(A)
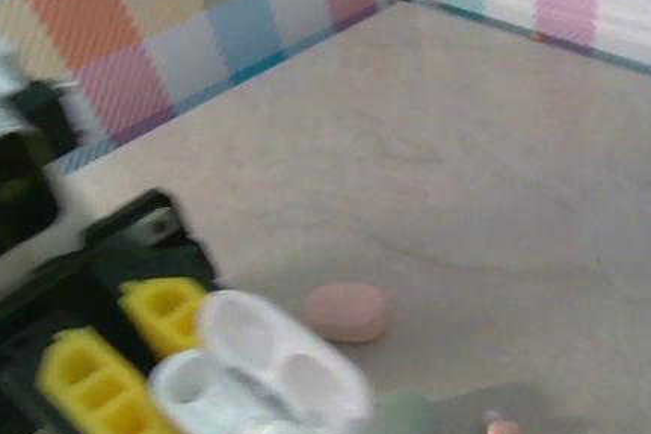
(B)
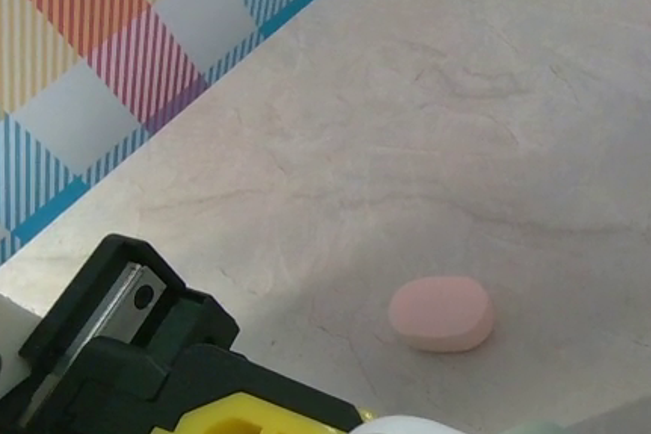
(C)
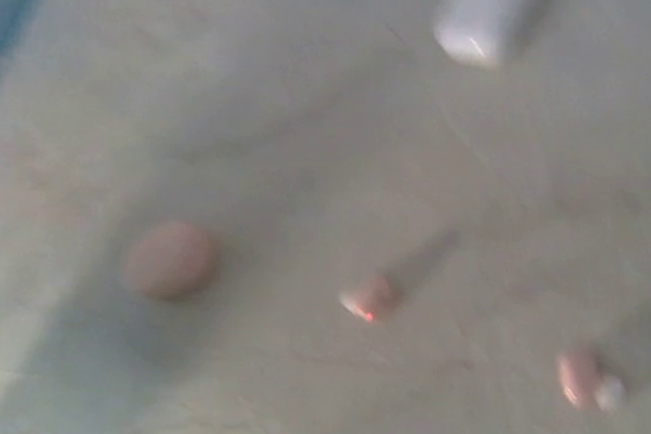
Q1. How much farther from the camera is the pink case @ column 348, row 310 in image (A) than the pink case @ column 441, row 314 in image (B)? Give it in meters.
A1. 0.091 m

